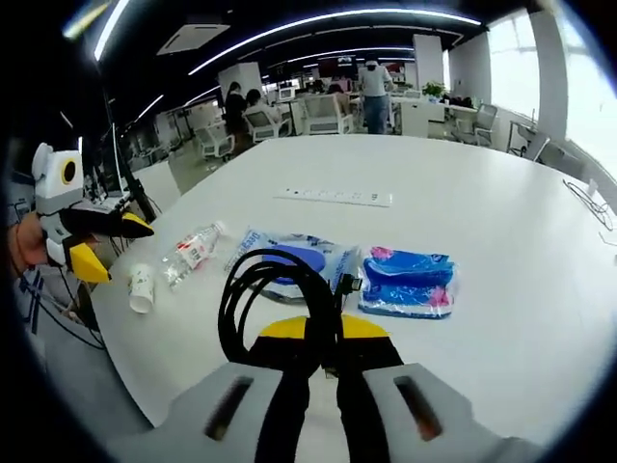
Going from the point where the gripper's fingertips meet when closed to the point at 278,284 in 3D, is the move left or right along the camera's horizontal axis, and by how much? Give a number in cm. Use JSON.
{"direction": "left", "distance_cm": 7.4}

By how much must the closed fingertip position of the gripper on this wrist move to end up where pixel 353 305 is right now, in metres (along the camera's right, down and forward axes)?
(0.034, 0.054, 0.131)

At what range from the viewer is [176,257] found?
0.311 metres

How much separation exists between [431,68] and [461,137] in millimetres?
3421

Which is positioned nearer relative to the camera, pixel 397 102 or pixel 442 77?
pixel 397 102

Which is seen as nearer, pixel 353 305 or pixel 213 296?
pixel 353 305

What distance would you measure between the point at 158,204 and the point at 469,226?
2.306 meters

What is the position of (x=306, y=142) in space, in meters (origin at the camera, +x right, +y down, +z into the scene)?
(-0.065, -0.389, 0.915)

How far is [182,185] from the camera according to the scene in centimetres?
304.6

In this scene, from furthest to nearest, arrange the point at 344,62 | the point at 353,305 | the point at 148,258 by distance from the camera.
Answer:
the point at 344,62 > the point at 148,258 > the point at 353,305

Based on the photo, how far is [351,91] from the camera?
9.101 feet

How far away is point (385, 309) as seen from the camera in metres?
0.239

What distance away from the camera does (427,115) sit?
235.4cm

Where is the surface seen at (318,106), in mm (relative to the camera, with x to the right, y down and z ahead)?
(-14, -1519, 2328)

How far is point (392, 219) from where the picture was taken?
38.5cm

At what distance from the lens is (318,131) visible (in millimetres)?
2454

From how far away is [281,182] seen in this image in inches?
23.11

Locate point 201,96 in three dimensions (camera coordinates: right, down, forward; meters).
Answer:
(-3.218, -3.478, 4.076)

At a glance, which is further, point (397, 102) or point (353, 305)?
point (397, 102)

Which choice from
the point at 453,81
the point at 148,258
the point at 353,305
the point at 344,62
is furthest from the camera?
the point at 453,81

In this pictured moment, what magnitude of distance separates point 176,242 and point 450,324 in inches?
23.33

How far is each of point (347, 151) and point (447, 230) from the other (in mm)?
503

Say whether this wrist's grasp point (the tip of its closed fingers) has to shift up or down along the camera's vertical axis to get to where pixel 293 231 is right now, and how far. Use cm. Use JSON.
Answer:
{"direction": "up", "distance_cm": 4.2}

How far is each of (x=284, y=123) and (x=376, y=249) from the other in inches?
120.08

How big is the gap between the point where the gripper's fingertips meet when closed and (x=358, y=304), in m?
0.140

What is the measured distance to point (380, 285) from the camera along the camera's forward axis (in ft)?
0.858

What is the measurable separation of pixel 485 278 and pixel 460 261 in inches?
2.17
